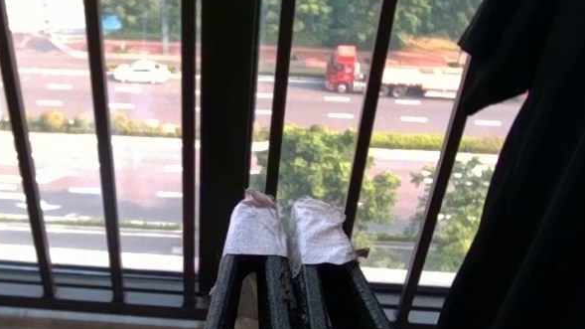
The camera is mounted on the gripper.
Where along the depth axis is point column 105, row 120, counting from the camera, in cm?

96.8cm

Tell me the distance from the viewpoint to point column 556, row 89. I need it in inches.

16.7in

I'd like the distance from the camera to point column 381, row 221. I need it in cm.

121.2cm

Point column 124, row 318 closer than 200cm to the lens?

yes

